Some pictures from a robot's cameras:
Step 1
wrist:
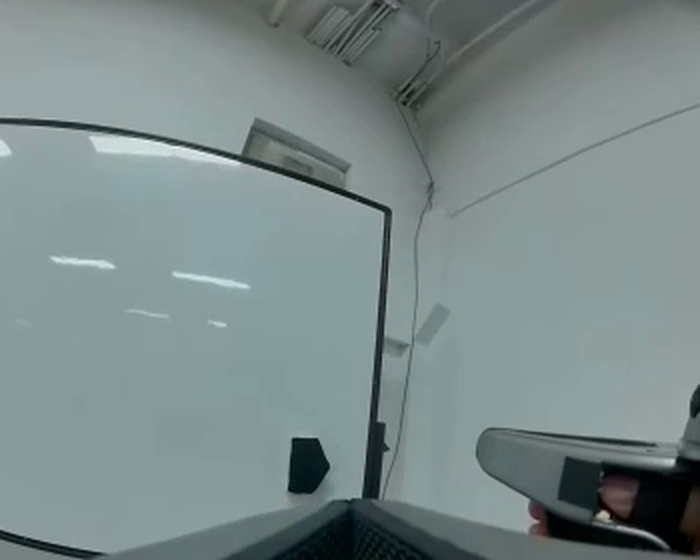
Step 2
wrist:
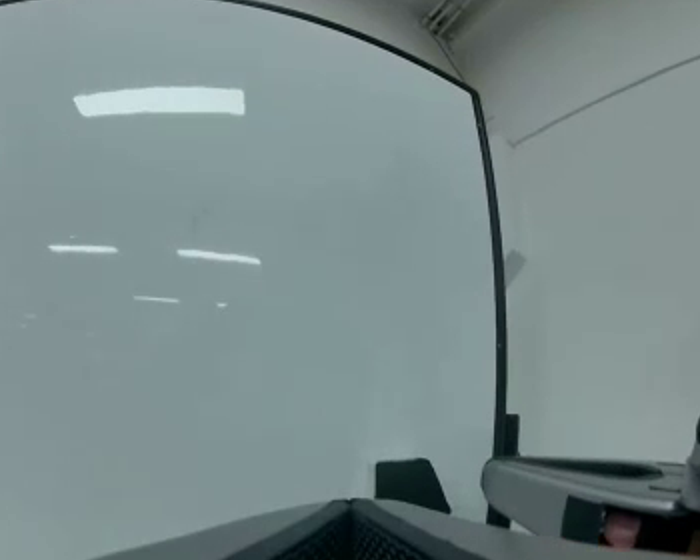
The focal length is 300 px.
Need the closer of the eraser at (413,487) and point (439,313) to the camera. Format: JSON {"value": "eraser at (413,487)"}
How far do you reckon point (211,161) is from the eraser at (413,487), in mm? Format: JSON {"value_mm": 376}
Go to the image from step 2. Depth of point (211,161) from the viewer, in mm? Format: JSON {"value_mm": 295}
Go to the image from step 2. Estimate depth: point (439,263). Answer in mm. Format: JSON {"value_mm": 363}
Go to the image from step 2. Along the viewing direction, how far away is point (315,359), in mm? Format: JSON {"value_mm": 269}
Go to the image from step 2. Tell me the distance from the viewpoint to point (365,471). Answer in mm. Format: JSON {"value_mm": 249}
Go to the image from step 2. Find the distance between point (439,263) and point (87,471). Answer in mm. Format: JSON {"value_mm": 413}
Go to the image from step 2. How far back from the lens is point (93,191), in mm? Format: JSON {"value_mm": 242}
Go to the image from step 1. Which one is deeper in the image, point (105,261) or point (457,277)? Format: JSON {"value": "point (457,277)"}
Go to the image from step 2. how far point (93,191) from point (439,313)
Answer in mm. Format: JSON {"value_mm": 379}
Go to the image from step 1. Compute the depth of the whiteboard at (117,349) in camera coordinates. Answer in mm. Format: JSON {"value_mm": 462}
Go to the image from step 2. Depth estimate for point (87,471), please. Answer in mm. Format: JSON {"value_mm": 165}
